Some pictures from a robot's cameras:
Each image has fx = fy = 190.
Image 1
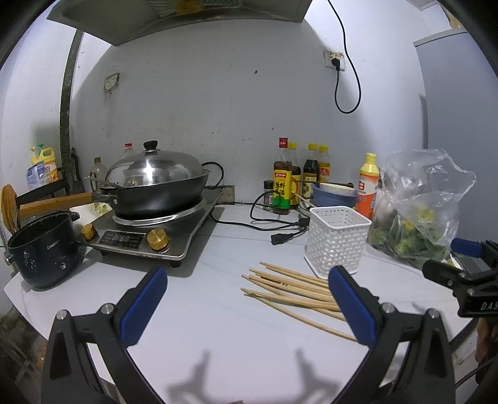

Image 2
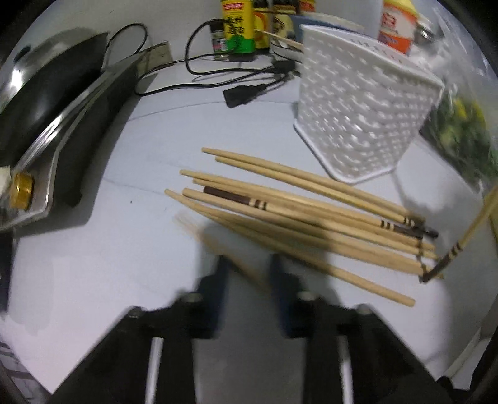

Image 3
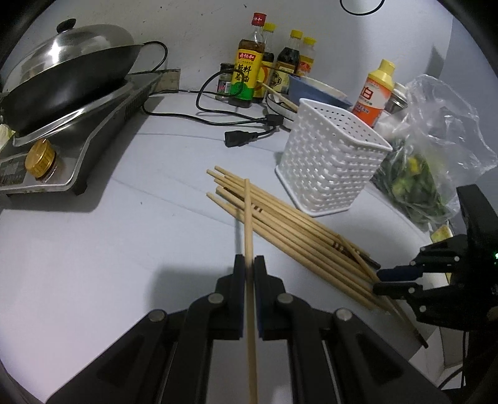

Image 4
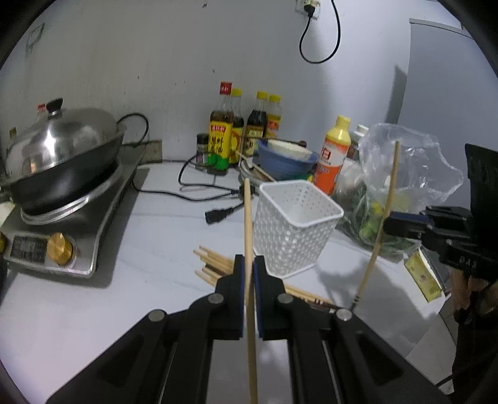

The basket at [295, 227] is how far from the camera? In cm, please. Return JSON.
{"value_cm": 22.1}
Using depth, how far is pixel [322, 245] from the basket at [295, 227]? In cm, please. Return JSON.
{"value_cm": 8.8}
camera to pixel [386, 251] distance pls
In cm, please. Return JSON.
{"value_cm": 33.3}
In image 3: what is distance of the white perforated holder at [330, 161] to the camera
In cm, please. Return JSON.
{"value_cm": 17.4}
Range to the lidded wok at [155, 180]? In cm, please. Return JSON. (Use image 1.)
{"value_cm": 39.1}
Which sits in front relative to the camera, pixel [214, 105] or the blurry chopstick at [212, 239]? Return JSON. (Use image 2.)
{"value": "blurry chopstick at [212, 239]"}
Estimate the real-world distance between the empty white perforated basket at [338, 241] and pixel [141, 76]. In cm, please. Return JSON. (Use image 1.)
{"value_cm": 94.6}
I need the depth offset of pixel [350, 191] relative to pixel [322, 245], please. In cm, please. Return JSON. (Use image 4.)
{"value_cm": 10.3}
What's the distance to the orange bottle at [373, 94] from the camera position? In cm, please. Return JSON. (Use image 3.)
{"value_cm": 22.6}
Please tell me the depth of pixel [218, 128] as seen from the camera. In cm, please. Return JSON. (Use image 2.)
{"value_cm": 20.0}
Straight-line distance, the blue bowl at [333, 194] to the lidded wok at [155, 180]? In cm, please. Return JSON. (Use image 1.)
{"value_cm": 45.8}
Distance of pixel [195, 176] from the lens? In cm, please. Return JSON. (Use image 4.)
{"value_cm": 51.6}
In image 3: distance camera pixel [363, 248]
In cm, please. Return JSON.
{"value_cm": 21.6}
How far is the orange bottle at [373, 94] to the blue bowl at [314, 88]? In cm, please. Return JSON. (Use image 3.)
{"value_cm": 12.1}
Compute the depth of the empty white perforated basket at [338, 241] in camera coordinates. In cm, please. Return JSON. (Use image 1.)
{"value_cm": 30.1}
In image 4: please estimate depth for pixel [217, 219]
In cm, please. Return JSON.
{"value_cm": 37.1}
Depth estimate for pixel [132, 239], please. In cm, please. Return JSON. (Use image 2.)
{"value_cm": 14.4}
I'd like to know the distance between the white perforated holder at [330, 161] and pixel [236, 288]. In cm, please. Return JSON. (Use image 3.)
{"value_cm": 15.0}
